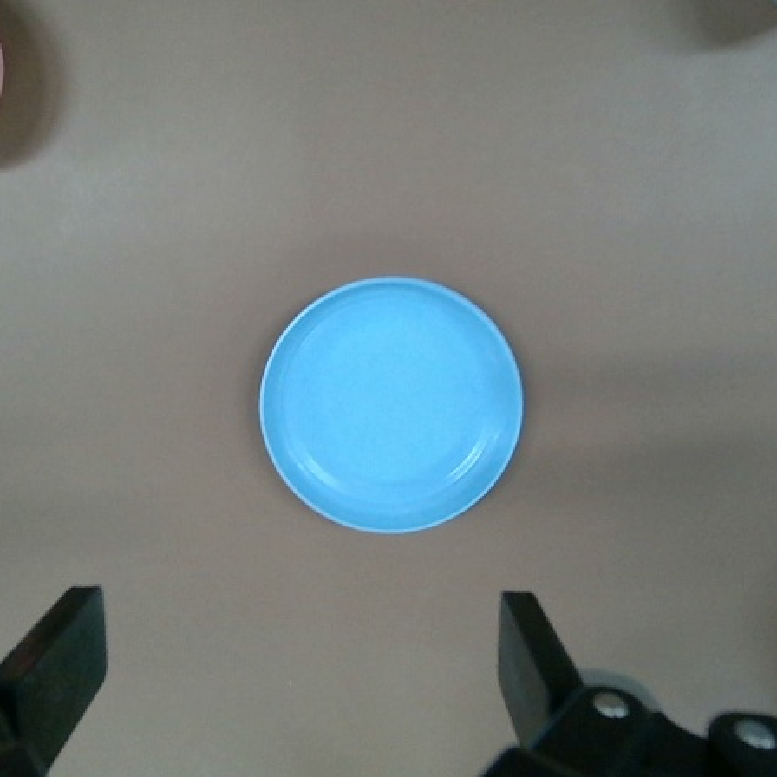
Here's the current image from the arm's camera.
> How wide must the gripper open to fit around the blue plate near (392, 385)?
Options: 92mm | 200mm | 42mm | 19mm
200mm
> Depth of the blue plate near (392, 385) from the viewer?
Options: 524mm | 350mm
524mm
